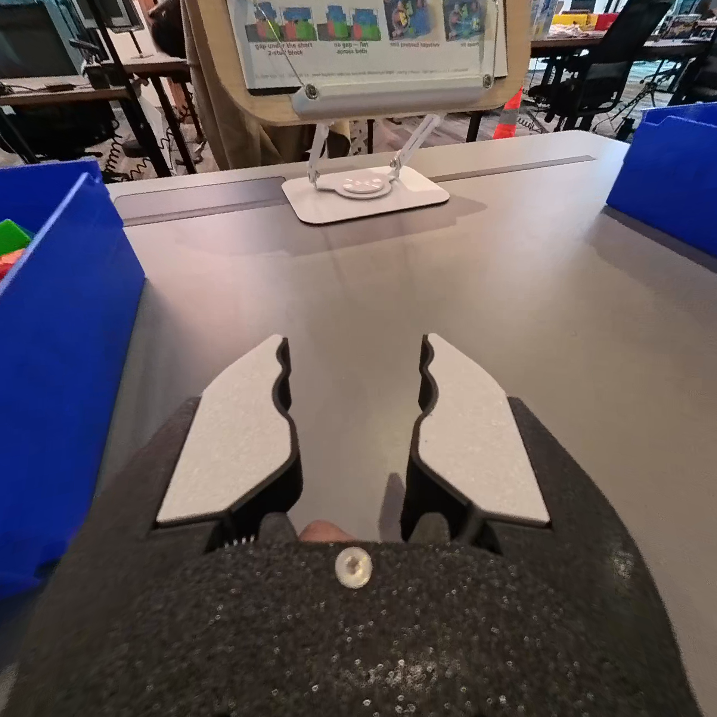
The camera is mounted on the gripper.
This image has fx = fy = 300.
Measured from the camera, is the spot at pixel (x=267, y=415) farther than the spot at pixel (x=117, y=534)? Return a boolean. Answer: true
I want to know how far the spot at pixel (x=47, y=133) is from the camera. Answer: 174.7 centimeters
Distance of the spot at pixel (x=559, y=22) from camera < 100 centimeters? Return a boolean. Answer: false
